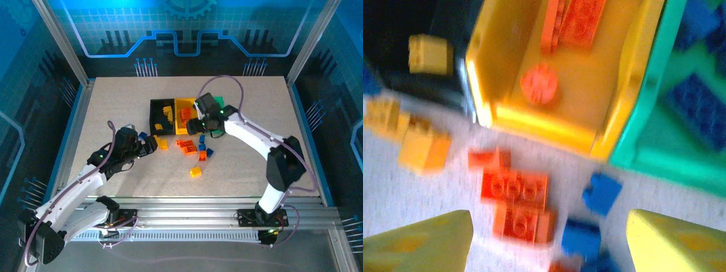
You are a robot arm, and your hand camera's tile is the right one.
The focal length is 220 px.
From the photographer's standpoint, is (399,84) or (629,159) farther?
(399,84)

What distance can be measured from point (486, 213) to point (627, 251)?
0.476 ft

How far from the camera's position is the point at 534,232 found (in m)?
0.202

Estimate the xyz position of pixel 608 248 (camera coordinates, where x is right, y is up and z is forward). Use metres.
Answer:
(0.061, -0.105, 0.210)

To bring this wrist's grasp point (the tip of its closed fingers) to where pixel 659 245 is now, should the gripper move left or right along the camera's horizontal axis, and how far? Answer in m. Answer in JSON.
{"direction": "right", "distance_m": 0.034}

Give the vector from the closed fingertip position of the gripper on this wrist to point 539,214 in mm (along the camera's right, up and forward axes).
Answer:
(-7, -35, 110)

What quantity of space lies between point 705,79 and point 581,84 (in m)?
0.111

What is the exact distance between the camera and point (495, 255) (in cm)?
23.0

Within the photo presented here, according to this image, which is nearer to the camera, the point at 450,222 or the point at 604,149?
the point at 450,222

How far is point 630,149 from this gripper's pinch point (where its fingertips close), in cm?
9.7

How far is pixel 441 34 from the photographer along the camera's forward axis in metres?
0.252

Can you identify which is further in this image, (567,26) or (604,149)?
(567,26)

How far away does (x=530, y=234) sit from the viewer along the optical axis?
0.203 m

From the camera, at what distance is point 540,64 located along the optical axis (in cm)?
22.5

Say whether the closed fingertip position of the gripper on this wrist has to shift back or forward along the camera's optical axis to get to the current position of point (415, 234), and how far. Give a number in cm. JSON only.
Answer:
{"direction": "back", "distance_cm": 2.3}

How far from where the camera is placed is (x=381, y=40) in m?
0.211

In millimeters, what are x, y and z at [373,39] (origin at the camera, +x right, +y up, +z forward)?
(-159, 92, 203)

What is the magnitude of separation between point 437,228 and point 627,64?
140 millimetres

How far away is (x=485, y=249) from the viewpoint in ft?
0.763

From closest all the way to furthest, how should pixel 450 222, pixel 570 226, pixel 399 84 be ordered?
pixel 450 222
pixel 570 226
pixel 399 84

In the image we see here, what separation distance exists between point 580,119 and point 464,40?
156mm

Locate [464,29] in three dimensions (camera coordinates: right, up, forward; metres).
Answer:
(-0.091, 0.122, 0.246)

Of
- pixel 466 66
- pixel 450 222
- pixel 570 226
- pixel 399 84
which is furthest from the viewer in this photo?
pixel 399 84

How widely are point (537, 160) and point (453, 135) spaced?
9.9 cm

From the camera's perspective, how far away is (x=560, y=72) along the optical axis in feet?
0.729

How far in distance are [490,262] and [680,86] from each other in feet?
0.812

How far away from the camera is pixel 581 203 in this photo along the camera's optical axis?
21.7 cm
